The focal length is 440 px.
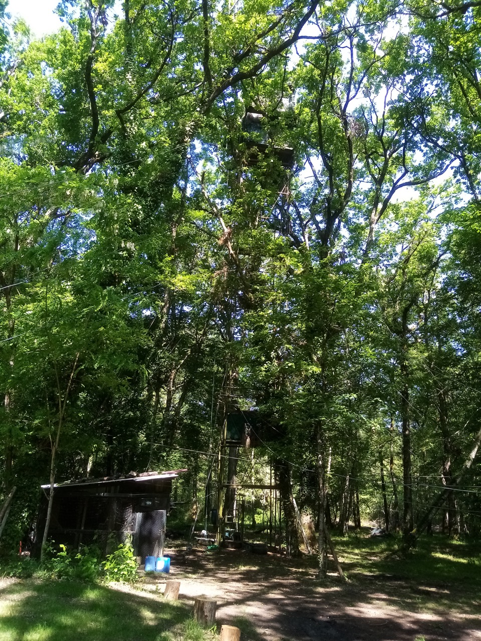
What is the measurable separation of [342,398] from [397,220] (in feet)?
37.8

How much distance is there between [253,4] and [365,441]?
14.2 m

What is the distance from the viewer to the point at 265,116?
55.0 ft

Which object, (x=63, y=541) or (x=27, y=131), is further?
(x=27, y=131)

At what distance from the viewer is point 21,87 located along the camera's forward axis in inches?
623

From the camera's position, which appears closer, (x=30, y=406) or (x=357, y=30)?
(x=30, y=406)

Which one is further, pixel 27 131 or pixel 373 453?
pixel 373 453

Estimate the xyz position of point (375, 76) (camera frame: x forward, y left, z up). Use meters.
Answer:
(15.85, -4.91, 8.87)

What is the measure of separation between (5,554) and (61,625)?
576 centimetres

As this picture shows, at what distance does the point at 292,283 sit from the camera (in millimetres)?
12328

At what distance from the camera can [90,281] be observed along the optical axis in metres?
8.88

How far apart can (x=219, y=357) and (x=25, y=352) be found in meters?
9.78

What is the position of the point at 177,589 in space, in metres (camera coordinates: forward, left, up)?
(7.19, 1.04, -4.44)

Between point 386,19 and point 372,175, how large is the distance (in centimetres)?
511

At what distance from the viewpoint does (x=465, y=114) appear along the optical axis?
15.0 metres

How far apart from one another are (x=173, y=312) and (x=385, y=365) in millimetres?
9810

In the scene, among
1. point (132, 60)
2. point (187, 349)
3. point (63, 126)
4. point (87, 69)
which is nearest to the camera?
point (87, 69)

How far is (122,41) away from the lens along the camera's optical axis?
519 inches

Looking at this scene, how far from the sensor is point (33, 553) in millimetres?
9883

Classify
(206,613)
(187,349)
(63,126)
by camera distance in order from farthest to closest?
(187,349), (63,126), (206,613)

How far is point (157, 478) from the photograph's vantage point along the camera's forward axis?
448 inches

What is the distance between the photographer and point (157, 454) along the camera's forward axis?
1705cm

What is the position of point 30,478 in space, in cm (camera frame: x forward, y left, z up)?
(1044, 503, -379)
